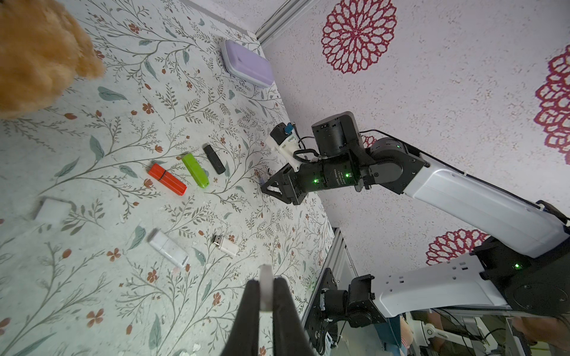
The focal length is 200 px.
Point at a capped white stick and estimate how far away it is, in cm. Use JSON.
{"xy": [168, 249], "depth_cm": 25.2}
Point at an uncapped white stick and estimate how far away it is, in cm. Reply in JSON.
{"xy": [226, 245], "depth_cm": 32.1}
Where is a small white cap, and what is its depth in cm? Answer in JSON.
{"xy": [266, 288], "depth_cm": 8.4}
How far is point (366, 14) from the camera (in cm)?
59.3
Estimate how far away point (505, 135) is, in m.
0.521
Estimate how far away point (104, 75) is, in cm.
25.8
